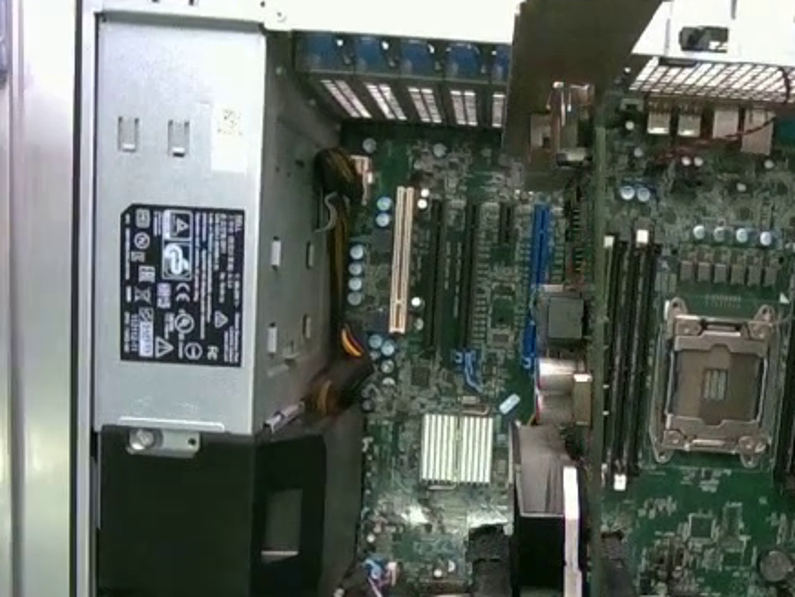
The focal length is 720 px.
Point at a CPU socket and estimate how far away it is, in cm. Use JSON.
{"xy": [712, 406], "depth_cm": 44.3}
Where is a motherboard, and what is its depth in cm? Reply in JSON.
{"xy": [655, 300], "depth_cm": 43.9}
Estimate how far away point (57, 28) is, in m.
0.432
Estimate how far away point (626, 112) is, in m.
0.418
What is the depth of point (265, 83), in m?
0.284
